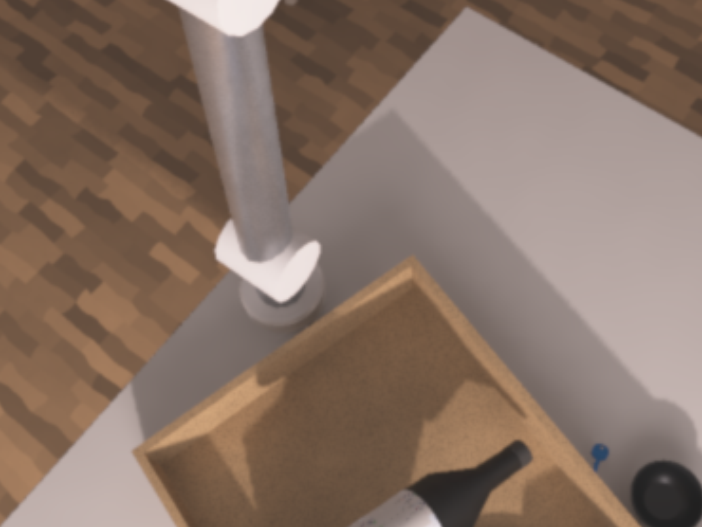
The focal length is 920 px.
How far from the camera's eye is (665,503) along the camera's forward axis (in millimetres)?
1047

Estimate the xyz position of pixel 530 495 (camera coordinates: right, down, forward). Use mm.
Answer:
(206, 267, 1064)

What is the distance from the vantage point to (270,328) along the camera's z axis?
1.158 meters

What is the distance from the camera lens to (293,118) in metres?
2.154

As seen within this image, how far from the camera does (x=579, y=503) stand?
105.6cm

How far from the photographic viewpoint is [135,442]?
1.130 m

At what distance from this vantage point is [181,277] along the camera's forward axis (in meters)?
2.012

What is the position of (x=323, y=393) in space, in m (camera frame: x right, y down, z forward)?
(-0.034, 0.159, 1.132)

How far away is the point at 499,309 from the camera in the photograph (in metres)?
1.159

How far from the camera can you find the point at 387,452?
1097mm

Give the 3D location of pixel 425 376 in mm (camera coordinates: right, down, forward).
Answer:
(92, 138, 1130)

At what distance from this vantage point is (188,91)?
86.98 inches
